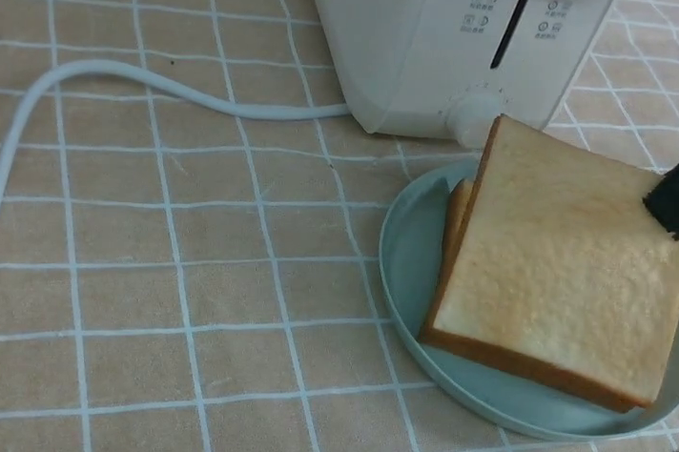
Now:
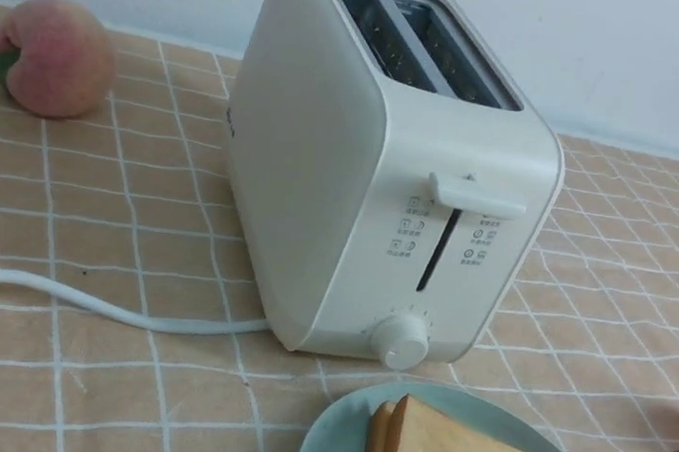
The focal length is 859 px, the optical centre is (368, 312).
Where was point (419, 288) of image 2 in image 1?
[493, 65]
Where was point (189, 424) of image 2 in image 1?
[280, 203]
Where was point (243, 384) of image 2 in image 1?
[328, 166]
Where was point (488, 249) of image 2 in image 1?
[564, 21]
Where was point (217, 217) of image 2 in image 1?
[294, 2]
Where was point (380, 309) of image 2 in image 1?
[456, 88]
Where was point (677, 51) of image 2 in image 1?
out of view
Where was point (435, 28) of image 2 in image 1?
out of view
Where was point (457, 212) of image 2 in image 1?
out of view
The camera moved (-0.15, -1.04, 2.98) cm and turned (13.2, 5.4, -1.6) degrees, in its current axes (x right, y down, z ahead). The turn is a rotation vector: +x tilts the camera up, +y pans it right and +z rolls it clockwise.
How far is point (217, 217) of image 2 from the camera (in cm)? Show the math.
In image 1: (294, 2)
Lens distortion: small
Without the rotation = (294, 2) rotated by (-13.2, -5.4, 1.6) degrees = (223, 207)
Disparity in y = 207 - 217 = -10 px
Pixels from centre = 207 - 312 = -105 px
Depth = (focal length × move down - pixels from centre × move ahead) / disparity = (859 × (-1.04) - (-105) × 2.98) / (-10) = (-893.36 - (-312.9)) / (-10) = -580.46 / (-10) = 58.0 cm
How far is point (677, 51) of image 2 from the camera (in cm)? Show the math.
In image 1: out of view, so can't triangulate
Depth by eye ≈ 87.4 cm
